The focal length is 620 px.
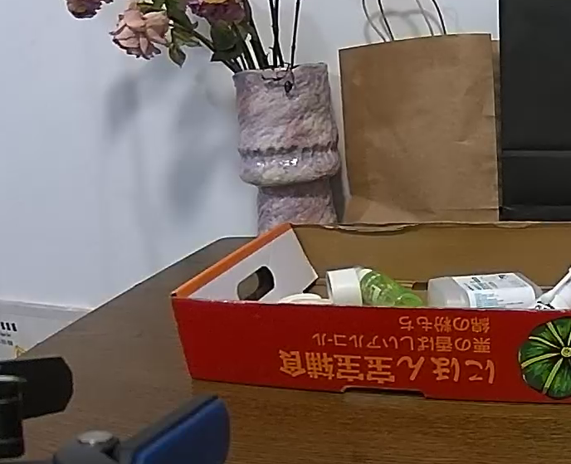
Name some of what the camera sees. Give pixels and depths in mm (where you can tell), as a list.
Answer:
- clear rectangular container (484, 291)
- small white spray bottle (563, 289): 434 mm
- red cardboard box (398, 356): 400 mm
- white cap (345, 288): 541 mm

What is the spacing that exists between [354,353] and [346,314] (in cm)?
2.9

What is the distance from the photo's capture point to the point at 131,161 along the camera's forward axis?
1.03 m

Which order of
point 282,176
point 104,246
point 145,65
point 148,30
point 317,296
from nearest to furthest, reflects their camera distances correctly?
point 317,296
point 148,30
point 282,176
point 145,65
point 104,246

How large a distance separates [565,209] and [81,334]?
1.774 feet

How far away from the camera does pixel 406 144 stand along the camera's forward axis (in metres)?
0.75

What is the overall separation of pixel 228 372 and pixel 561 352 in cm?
24.5

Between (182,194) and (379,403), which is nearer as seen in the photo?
(379,403)

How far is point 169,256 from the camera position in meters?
1.05

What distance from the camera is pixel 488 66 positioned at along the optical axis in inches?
27.38

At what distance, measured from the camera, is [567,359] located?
35.3 centimetres

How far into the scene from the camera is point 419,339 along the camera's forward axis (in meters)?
0.39

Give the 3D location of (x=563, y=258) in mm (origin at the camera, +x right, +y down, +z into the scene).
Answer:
(265, 25, 550)

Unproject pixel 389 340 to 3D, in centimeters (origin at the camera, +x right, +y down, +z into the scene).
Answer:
(6.8, 7.2, 39.9)

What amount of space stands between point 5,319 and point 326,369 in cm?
110.9

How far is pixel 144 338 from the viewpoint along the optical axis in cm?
58.5

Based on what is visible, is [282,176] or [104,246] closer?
[282,176]

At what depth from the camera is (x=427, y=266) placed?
0.61 m
